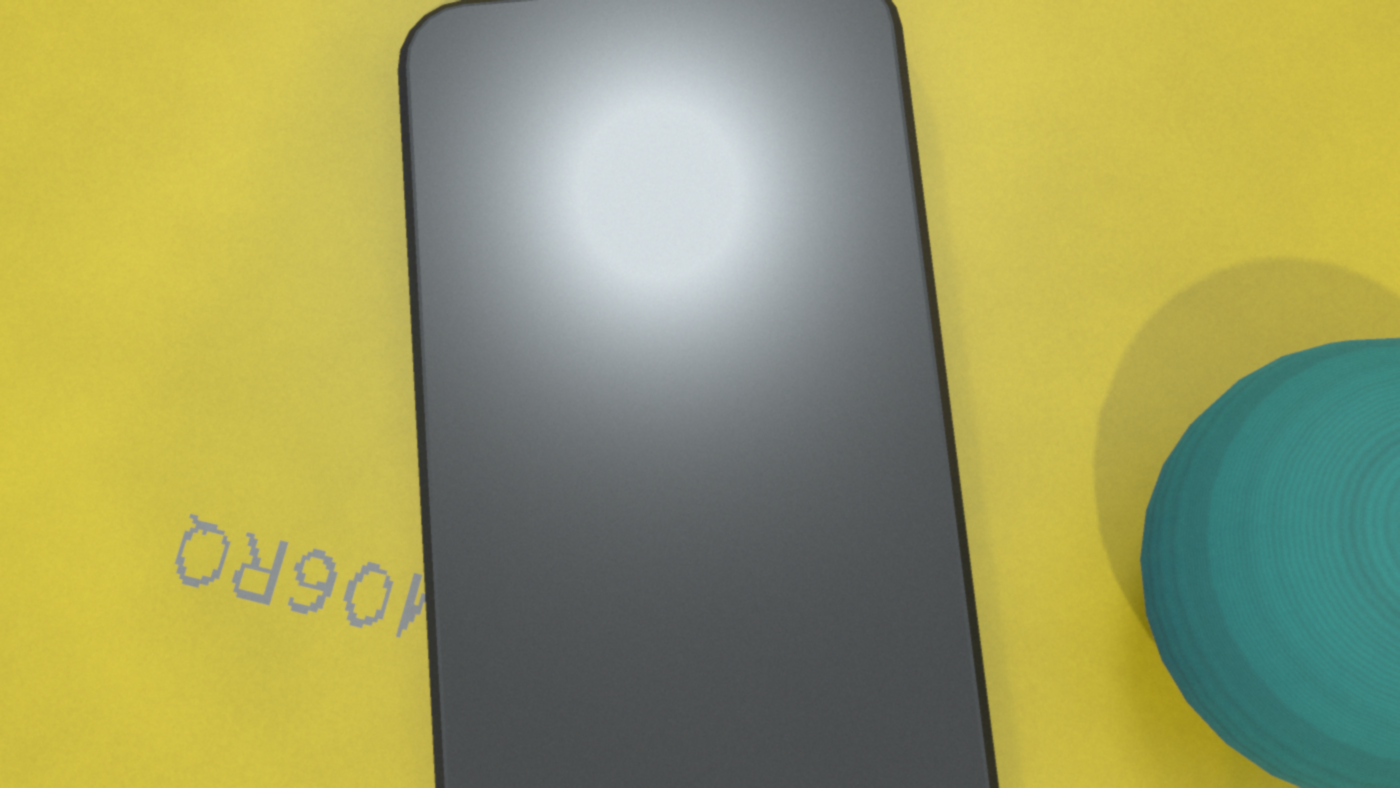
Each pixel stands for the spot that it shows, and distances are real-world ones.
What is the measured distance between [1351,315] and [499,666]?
0.427ft

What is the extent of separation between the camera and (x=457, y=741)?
243 millimetres

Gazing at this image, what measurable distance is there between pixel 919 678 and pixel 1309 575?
0.058 m

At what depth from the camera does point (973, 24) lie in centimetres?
27.7

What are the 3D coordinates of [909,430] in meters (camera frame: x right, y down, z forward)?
(0.029, 0.005, 0.253)

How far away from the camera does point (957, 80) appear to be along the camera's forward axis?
0.275 metres

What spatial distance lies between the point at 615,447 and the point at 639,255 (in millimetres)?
28

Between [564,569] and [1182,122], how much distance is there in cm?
11.2

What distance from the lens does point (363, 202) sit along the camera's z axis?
10.66 inches

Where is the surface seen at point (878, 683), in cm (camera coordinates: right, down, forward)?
(2.4, 3.8, 24.5)

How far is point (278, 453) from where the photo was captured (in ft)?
0.858

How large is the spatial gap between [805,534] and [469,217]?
6.5 centimetres

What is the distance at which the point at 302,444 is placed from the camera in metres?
0.262

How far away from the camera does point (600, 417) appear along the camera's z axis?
0.254 metres

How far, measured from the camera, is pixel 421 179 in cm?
26.3

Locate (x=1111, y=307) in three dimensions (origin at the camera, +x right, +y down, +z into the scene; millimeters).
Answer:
(59, -12, 266)

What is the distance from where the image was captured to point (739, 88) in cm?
26.6

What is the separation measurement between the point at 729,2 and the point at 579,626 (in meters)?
0.093
